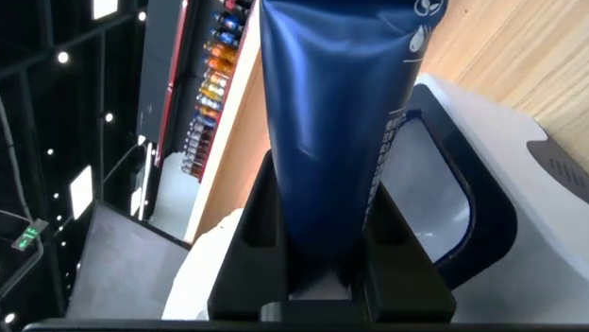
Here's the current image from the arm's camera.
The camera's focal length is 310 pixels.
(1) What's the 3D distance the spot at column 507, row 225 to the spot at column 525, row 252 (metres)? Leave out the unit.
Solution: 0.008
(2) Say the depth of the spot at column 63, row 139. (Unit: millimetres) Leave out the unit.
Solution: 3341
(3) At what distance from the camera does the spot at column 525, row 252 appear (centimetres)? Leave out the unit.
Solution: 7.9
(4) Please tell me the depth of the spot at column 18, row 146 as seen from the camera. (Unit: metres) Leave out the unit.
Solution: 2.938
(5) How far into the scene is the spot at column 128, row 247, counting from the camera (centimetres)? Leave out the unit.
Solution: 64.4
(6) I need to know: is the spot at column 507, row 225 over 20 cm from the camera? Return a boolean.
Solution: False
